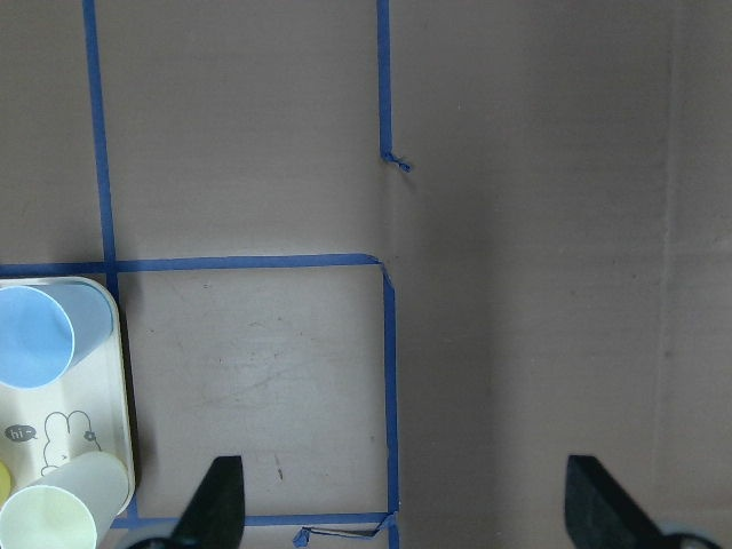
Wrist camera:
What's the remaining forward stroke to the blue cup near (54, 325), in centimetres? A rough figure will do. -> 29 cm.
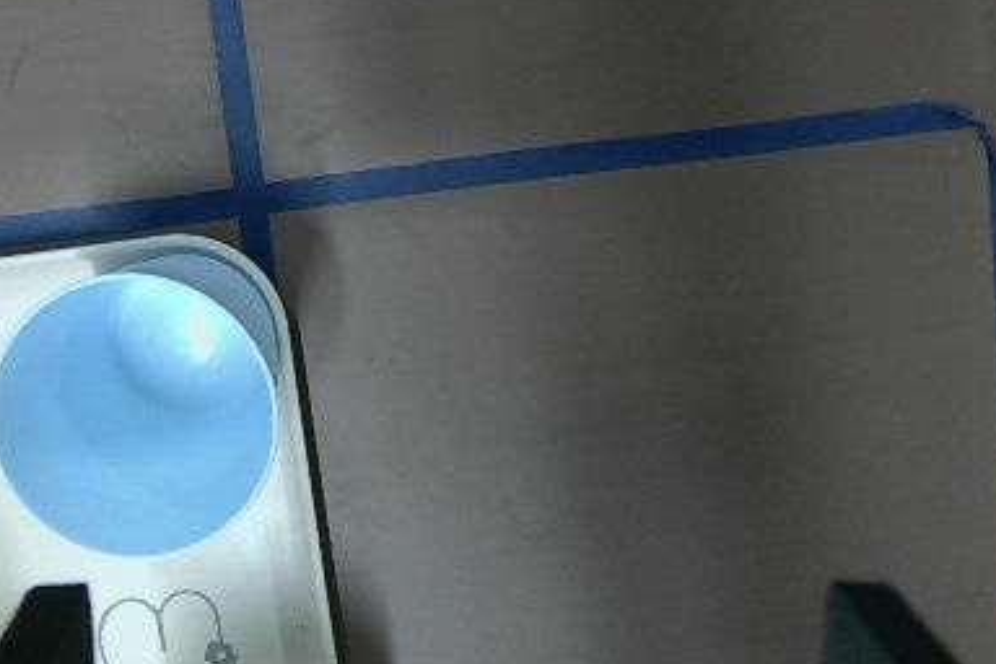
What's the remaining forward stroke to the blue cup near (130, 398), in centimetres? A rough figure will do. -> 22 cm.
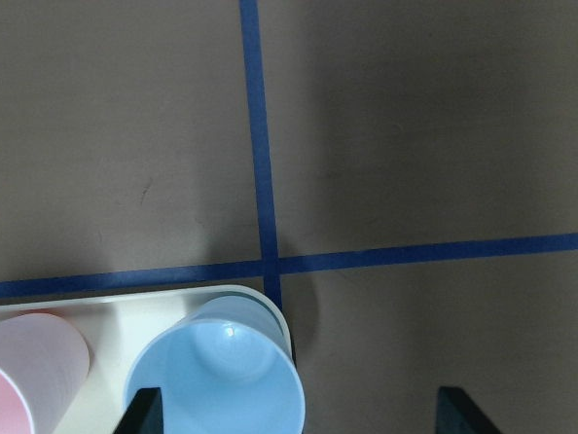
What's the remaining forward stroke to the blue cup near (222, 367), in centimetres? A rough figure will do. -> 11 cm.
